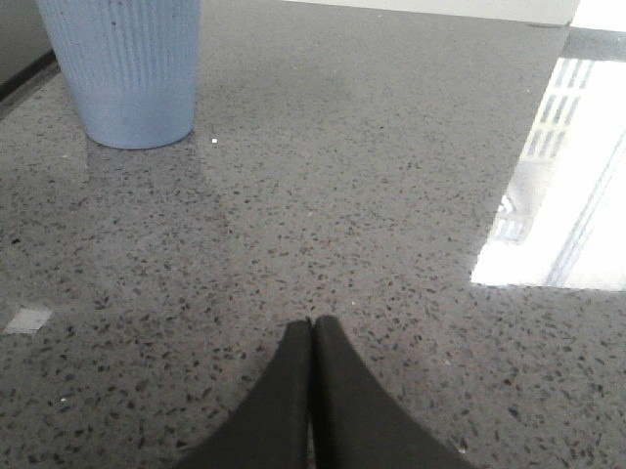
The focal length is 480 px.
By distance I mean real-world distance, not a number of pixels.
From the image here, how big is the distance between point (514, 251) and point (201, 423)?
0.458 ft

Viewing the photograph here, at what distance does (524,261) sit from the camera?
0.195 meters

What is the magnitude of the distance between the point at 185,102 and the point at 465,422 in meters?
0.191

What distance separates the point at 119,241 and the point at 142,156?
0.066 meters

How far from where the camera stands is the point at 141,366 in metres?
0.140

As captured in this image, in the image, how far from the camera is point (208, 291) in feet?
0.543

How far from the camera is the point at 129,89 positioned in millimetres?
216

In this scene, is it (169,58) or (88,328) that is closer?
(88,328)

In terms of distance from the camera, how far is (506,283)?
0.183 m

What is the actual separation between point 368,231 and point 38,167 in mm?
152

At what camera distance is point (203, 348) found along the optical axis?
5.77 inches

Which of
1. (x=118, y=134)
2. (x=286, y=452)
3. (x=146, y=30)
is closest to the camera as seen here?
(x=286, y=452)

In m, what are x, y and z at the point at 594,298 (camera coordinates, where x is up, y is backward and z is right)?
(-0.028, -0.181, 0.104)

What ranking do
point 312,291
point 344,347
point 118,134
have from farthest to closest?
point 118,134
point 312,291
point 344,347

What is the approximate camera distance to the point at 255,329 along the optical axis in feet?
0.505

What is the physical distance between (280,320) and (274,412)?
88 millimetres

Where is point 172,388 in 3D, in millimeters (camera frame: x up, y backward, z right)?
(-46, -135, -40)

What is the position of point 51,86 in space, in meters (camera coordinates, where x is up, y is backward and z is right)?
(0.083, -0.291, -0.160)

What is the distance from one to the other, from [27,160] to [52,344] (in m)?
0.117

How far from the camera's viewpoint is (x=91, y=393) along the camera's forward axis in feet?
0.432

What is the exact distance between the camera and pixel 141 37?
0.202 m

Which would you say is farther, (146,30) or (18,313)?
(146,30)

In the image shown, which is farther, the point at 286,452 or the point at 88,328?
the point at 88,328
